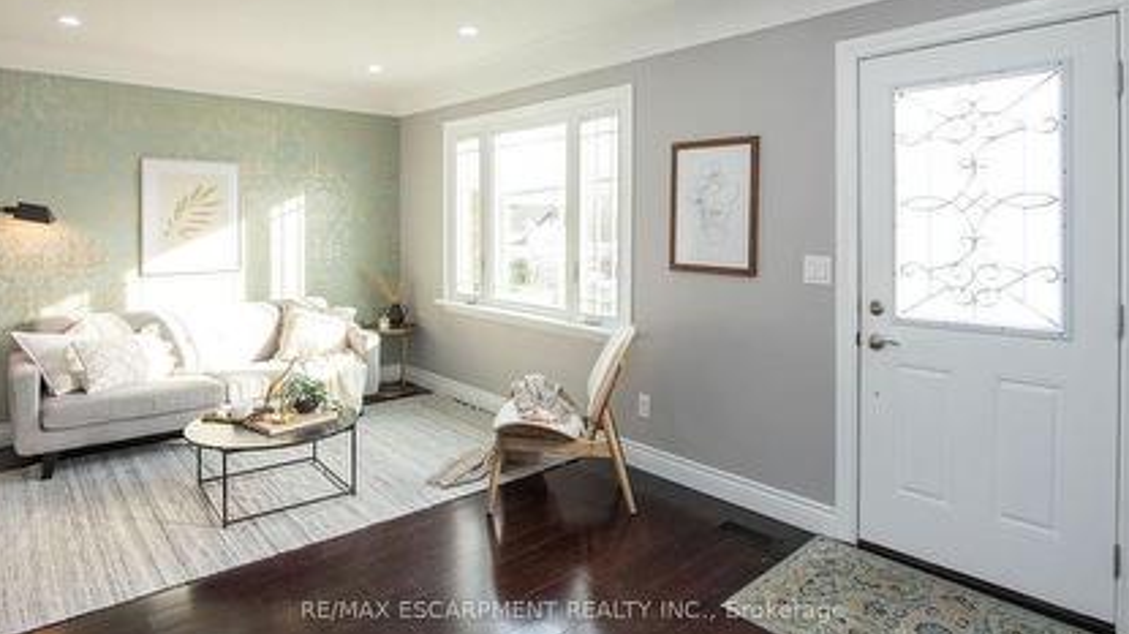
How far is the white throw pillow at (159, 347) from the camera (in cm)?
418.9
